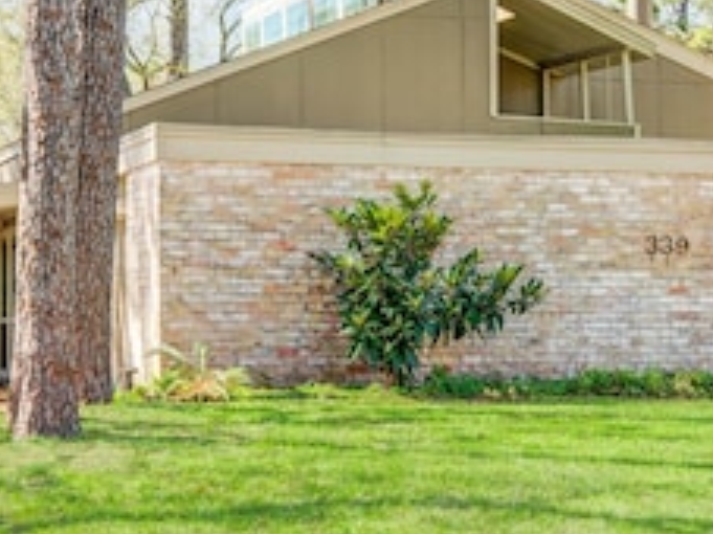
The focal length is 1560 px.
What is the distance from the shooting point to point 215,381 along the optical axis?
13.5 m

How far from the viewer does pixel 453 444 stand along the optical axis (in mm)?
9925

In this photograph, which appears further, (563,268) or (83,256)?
(563,268)

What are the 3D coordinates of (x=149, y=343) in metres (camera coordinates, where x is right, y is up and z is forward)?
(-1.97, -0.73, 14.91)

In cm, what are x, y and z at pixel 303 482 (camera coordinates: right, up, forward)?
(-28, -115, 839)

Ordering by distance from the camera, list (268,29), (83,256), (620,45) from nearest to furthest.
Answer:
1. (83,256)
2. (620,45)
3. (268,29)

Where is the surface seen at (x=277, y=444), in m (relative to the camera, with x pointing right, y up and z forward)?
(-0.50, -1.12, 9.96)

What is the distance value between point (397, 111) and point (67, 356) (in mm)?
8178

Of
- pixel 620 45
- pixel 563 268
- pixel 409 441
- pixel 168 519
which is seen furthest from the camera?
pixel 620 45

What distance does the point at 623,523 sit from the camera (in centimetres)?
723

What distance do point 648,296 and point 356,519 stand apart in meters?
9.20

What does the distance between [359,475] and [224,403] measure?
15.0 ft

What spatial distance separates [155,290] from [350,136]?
93.4 inches

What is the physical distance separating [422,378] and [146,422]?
427cm

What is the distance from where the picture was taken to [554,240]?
1573cm

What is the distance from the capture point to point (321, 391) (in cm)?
1403

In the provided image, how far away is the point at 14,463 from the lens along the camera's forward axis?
9401mm

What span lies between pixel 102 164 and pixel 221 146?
175 centimetres

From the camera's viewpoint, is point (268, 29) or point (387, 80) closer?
point (387, 80)

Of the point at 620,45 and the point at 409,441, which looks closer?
the point at 409,441

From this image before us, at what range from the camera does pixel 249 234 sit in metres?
14.7

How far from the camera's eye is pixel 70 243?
35.0 feet

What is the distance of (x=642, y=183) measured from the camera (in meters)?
16.0
